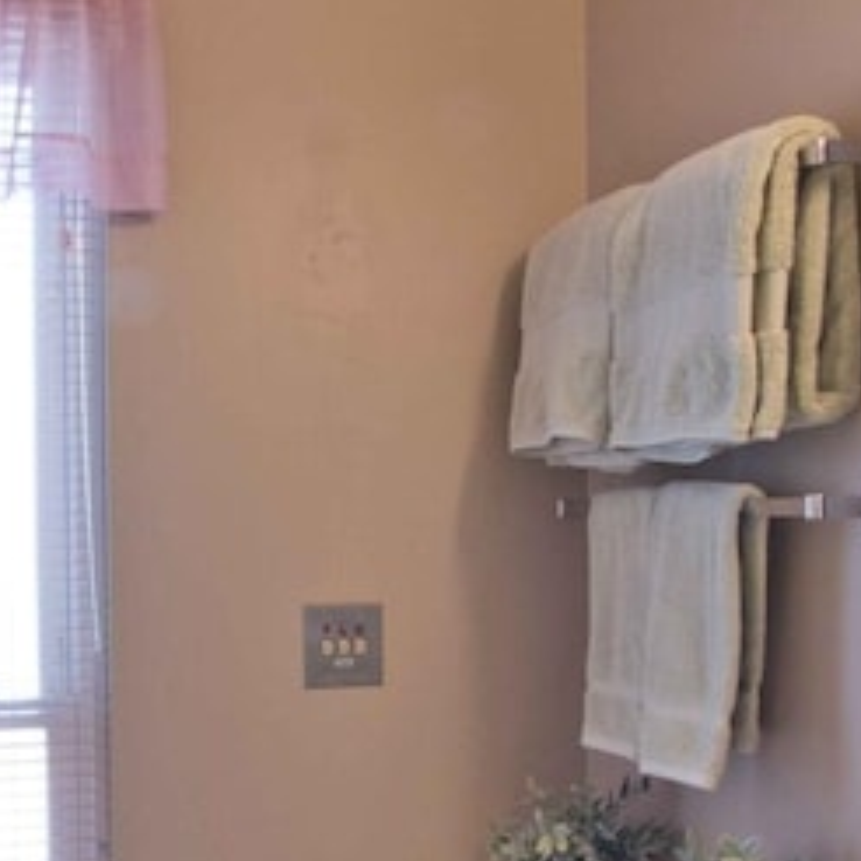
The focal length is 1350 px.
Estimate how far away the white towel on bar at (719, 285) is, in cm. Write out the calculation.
Edges: (737, 135), (685, 451)
Physical size ~ 34.9 cm
Apparent size = sqrt((737 - 685)**2 + (451 - 135)**2) = 320 px
Distance from the camera = focal length * physical size / apparent size = 1350 * 34.9 / 320 = 147.2 cm
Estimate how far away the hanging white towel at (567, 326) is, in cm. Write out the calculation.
Edges: (593, 200), (556, 463)
Physical size ~ 34.7 cm
Apparent size = sqrt((593 - 556)**2 + (463 - 200)**2) = 266 px
Distance from the camera = focal length * physical size / apparent size = 1350 * 34.7 / 266 = 176.1 cm
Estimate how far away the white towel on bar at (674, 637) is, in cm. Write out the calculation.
Edges: (678, 480), (670, 785)
Physical size ~ 37.0 cm
Apparent size = sqrt((678 - 670)**2 + (785 - 480)**2) = 305 px
Distance from the camera = focal length * physical size / apparent size = 1350 * 37.0 / 305 = 163.8 cm
